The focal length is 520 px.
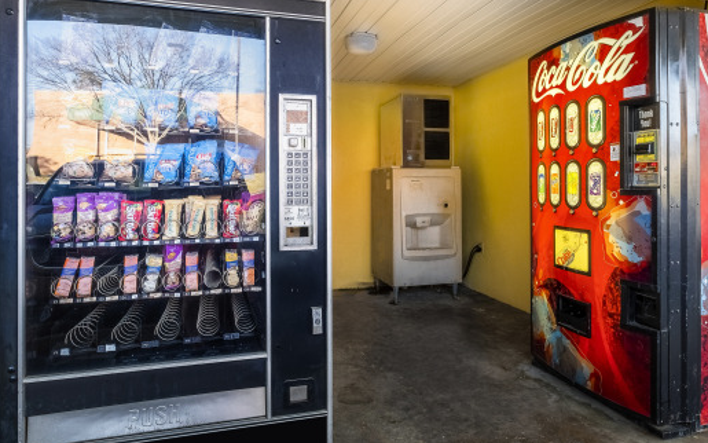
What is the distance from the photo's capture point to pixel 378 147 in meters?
6.38

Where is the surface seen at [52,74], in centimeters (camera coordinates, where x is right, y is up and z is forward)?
(-99, 48, 181)

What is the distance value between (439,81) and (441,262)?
214cm

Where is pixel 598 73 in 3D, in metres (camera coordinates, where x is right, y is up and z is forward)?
(1.31, 0.79, 2.77)

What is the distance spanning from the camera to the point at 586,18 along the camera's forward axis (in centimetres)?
390

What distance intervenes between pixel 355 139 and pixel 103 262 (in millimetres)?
4486

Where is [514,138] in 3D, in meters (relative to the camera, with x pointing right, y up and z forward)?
(1.58, 0.82, 5.10)

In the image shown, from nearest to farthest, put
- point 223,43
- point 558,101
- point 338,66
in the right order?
point 223,43, point 558,101, point 338,66

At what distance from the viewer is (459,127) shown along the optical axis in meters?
6.35

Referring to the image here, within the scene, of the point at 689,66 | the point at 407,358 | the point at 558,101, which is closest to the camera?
the point at 689,66

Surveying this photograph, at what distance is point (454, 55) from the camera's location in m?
4.99

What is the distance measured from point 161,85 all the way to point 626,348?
8.20 ft

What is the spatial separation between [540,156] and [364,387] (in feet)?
6.11

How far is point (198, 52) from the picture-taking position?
1958 mm

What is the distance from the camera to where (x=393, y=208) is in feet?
18.1

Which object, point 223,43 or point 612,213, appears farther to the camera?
point 612,213

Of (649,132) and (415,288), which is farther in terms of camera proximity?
(415,288)

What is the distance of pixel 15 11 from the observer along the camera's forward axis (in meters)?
1.68

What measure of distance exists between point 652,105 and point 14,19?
8.50ft

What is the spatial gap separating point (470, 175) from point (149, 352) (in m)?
4.78

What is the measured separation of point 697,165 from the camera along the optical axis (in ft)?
8.07

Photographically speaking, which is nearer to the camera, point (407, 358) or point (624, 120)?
point (624, 120)

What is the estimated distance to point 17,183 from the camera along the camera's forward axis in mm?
1671
